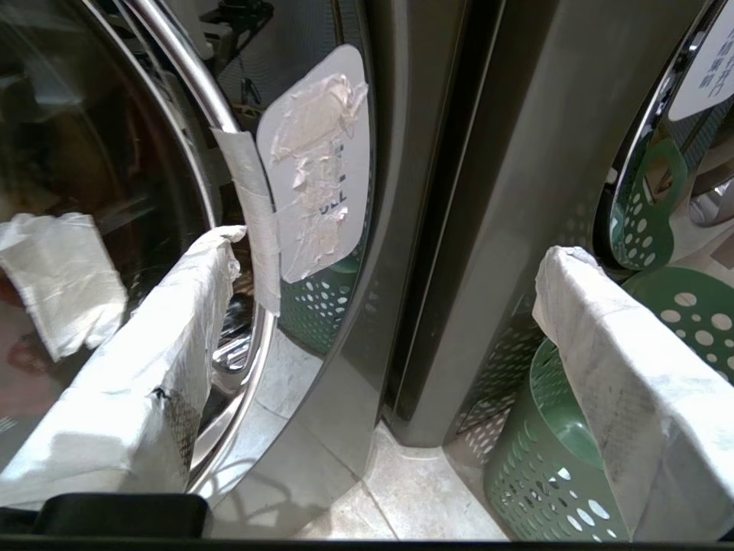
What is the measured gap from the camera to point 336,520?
64.6cm

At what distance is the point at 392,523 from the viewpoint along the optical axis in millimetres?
648

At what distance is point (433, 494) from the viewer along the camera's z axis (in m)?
0.673

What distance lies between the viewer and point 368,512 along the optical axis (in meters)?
0.655

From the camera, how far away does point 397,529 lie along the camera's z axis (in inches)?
25.24

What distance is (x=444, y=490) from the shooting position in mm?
676
